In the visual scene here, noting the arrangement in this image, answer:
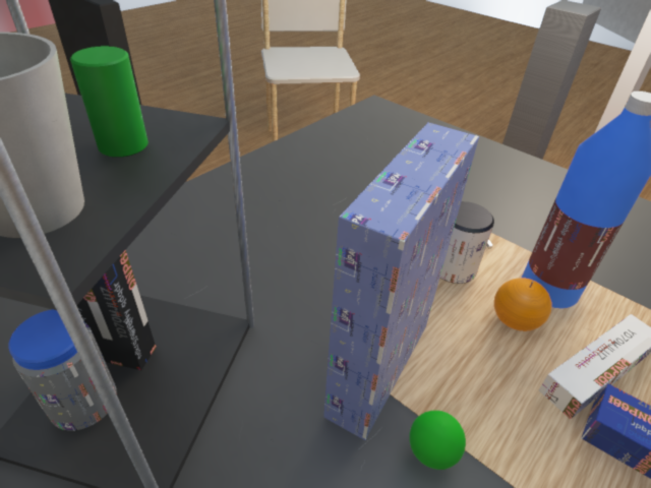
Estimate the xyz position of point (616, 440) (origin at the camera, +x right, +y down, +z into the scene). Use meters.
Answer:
(0.321, 0.217, 0.520)

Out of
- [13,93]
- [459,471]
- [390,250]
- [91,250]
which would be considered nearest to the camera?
[13,93]

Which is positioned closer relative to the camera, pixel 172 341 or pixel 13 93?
pixel 13 93

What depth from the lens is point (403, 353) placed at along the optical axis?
55.6 centimetres

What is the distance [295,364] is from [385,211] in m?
0.32

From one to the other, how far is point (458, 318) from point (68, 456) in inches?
20.21

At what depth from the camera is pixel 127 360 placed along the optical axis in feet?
1.89

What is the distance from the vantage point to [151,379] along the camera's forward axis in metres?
0.58

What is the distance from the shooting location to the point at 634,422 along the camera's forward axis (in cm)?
52.2

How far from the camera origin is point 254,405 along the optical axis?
0.57 m

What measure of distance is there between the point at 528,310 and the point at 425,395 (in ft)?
0.59

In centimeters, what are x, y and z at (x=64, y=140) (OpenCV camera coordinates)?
(-16.6, -6.6, 30.1)

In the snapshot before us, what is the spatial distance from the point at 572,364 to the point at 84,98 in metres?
0.60

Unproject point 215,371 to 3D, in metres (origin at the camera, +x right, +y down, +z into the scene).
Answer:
(-0.138, 0.159, 0.589)

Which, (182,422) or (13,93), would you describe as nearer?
(13,93)

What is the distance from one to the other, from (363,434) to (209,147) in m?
0.35

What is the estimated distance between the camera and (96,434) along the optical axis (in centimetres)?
52.2

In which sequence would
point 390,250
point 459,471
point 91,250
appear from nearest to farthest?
point 91,250 < point 390,250 < point 459,471

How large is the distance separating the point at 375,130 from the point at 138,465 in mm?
895

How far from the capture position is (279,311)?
26.82 inches

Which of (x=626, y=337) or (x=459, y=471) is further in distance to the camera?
(x=626, y=337)

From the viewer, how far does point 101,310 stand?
1.706 ft

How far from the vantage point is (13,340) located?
1.502 feet
